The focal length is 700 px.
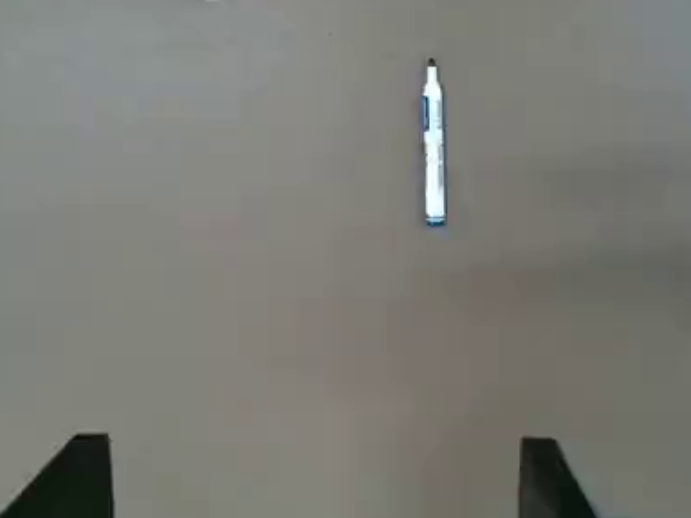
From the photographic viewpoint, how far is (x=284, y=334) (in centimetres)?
61.9

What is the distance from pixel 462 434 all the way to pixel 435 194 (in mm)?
217

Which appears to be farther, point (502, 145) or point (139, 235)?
point (139, 235)

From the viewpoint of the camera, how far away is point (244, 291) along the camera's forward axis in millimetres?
614

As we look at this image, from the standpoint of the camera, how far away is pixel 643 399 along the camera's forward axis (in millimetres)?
609

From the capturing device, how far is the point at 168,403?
0.641 m

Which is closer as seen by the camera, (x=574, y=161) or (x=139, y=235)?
(x=574, y=161)

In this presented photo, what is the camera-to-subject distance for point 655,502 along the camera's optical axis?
62.9 centimetres

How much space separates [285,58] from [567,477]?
50.1cm

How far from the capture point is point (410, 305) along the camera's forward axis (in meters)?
0.606

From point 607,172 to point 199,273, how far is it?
356mm

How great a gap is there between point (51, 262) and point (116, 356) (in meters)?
0.101

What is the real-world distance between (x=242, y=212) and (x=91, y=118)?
15.1 centimetres

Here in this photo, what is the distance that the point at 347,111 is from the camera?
57.6cm

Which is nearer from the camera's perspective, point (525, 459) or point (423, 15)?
point (525, 459)

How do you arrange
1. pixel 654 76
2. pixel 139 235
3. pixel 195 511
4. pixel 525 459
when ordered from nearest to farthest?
pixel 525 459 < pixel 654 76 < pixel 139 235 < pixel 195 511

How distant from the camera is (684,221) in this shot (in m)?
0.574

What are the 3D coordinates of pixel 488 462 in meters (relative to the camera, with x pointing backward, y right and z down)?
(-0.631, 0.127, 0.181)

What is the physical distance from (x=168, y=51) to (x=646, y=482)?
559mm

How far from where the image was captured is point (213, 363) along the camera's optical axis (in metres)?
0.630

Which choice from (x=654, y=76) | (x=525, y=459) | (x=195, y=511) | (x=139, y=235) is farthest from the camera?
(x=195, y=511)

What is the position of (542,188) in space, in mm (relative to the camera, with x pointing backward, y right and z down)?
(-577, 164, -59)

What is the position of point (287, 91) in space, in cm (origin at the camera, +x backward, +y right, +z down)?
(-57.6, -4.8, -14.0)
